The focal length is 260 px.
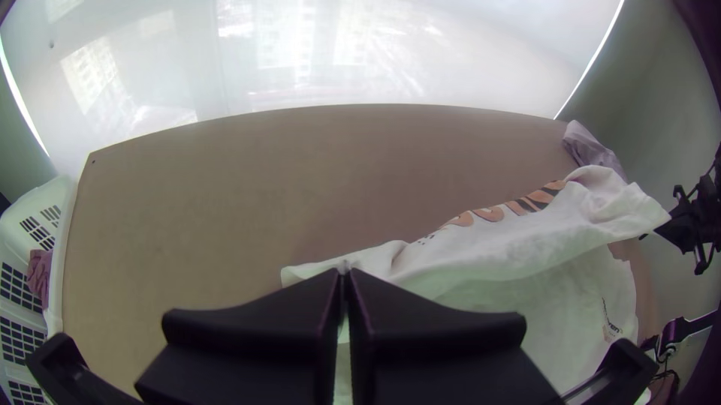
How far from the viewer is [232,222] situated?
248 mm

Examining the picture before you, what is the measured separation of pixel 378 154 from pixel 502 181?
0.20 meters

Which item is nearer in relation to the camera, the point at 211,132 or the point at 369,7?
the point at 211,132

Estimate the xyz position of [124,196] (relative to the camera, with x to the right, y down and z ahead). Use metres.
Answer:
(-0.274, -0.013, 0.240)

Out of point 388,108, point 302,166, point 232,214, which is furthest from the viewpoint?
point 388,108

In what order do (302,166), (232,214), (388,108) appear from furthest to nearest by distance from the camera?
1. (388,108)
2. (302,166)
3. (232,214)

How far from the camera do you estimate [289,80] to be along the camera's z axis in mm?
530

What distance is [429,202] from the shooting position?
0.29 metres

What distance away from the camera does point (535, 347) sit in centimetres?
19.7

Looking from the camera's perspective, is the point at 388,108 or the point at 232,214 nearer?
the point at 232,214

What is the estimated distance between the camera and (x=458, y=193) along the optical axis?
30.8 centimetres

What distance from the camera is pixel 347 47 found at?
49.3 centimetres

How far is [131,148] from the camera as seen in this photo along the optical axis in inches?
11.00

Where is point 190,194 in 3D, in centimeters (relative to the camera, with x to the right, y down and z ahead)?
(-17.1, -1.5, 25.7)

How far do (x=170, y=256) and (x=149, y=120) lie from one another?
1.495 feet

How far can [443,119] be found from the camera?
39.0 cm

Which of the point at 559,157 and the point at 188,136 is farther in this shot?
the point at 559,157

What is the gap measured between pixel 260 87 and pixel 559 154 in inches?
27.51

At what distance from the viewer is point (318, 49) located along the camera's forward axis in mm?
482

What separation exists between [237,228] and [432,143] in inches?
11.11

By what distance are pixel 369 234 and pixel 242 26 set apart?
45.1 centimetres

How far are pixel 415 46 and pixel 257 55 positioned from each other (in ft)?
1.20

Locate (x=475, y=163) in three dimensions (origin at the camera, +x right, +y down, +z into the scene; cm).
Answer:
(19.8, -6.6, 34.5)
